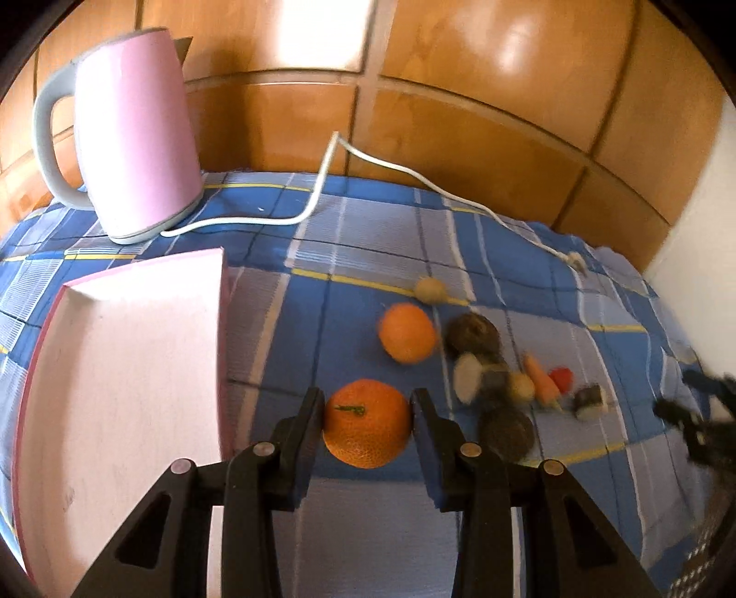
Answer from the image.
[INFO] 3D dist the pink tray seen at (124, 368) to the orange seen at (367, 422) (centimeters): 19
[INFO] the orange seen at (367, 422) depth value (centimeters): 10
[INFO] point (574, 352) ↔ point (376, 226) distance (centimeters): 26
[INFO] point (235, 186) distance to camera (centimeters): 32
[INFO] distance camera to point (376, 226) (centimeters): 31
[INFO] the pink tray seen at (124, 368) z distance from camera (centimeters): 15
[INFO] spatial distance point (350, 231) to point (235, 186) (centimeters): 18
